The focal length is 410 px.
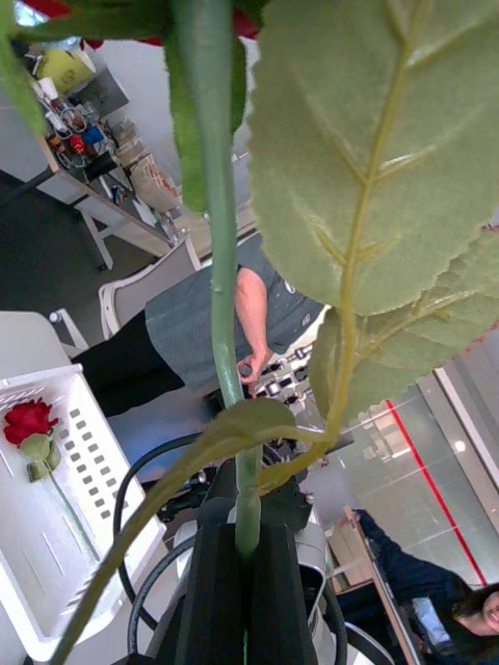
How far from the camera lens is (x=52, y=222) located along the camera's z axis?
2963 millimetres

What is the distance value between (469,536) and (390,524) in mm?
878

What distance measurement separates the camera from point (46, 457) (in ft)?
2.291

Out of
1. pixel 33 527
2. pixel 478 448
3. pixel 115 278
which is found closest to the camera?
pixel 33 527

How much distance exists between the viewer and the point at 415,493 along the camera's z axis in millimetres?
4946

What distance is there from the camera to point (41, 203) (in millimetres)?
2934

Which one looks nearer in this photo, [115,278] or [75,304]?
[75,304]

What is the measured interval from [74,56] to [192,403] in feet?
9.931

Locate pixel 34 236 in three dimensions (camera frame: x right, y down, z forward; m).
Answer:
(-1.383, -0.629, 2.637)

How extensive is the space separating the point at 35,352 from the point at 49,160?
1093 millimetres

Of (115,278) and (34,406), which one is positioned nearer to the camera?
(34,406)

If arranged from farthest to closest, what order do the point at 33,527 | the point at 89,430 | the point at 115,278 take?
the point at 115,278 → the point at 89,430 → the point at 33,527

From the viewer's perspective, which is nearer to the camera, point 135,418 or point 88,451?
point 88,451

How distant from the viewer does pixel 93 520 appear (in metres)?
0.773

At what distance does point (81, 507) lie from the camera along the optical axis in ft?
2.514

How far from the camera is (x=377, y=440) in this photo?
5.154 meters

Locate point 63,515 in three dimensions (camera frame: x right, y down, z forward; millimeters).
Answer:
(-324, 324, 714)

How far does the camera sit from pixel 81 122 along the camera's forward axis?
6.828 feet

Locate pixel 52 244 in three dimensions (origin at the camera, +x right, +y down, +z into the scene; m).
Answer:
(-1.346, -0.610, 2.803)

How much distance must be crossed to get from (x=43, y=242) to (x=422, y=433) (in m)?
4.631

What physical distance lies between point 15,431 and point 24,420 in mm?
25

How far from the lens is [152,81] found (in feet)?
8.121

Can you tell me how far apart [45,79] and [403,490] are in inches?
206.88
